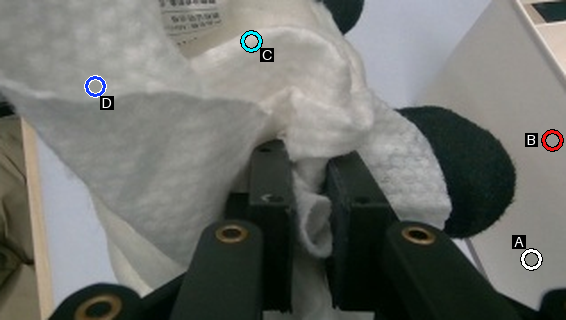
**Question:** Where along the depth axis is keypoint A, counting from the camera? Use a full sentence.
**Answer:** Keypoint A is at a depth of 26.2 centimetres.

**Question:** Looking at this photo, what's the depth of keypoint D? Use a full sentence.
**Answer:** Measured from the camera, keypoint D is 6.7 centimetres away.

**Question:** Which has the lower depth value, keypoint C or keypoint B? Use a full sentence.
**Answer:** Looking at keypoint C and keypoint B, what sits nearer the lens is keypoint C.

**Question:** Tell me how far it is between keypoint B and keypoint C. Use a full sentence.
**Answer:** Keypoint B and keypoint C are 21.6 centimetres apart.

